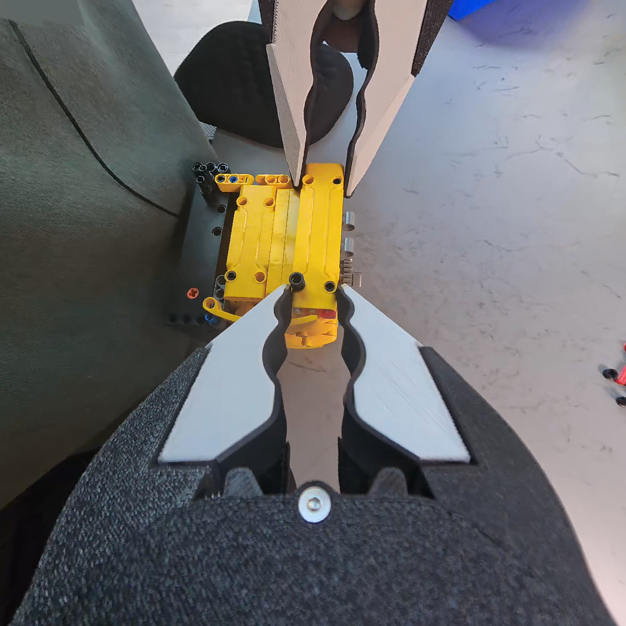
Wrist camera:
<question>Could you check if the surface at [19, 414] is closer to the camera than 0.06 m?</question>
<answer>no</answer>
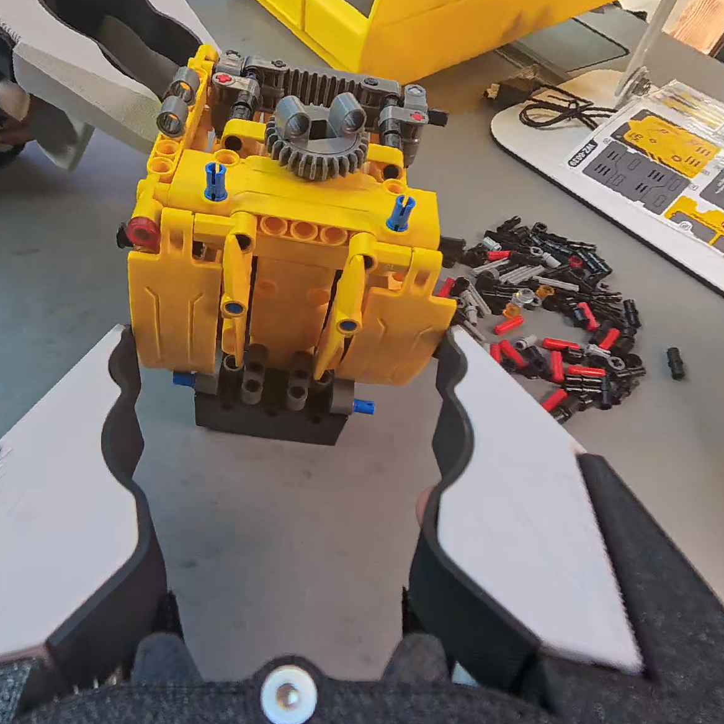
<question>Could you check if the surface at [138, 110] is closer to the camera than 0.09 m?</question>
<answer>no</answer>
